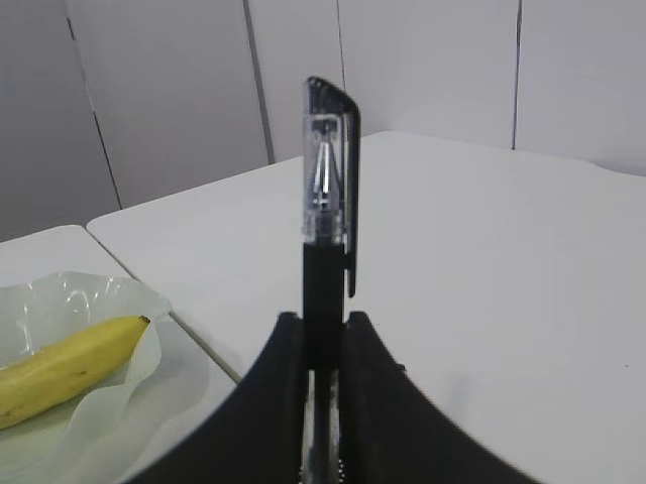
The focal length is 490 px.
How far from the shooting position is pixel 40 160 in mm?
1159

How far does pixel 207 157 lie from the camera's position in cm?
136.4

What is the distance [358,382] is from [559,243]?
1.580 ft

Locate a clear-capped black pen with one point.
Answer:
[325,216]

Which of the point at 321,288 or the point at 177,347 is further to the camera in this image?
the point at 177,347

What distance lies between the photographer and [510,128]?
2.662 ft

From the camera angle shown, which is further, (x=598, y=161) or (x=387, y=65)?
(x=387, y=65)

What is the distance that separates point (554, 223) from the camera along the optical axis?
0.55 meters

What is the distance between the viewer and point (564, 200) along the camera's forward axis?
60.6 centimetres

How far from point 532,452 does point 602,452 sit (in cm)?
3.7

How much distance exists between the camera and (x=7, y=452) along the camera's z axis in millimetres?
309

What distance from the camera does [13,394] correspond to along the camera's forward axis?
0.32m

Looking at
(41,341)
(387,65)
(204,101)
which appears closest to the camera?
(41,341)

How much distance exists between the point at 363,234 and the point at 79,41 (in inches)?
36.26

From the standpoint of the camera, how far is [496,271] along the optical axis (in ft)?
1.53

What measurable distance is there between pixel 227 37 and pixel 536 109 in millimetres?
837

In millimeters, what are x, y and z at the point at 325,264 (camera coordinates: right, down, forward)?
(0, 9, 109)

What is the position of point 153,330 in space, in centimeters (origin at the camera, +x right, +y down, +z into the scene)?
(-11.2, 7.0, 32.6)
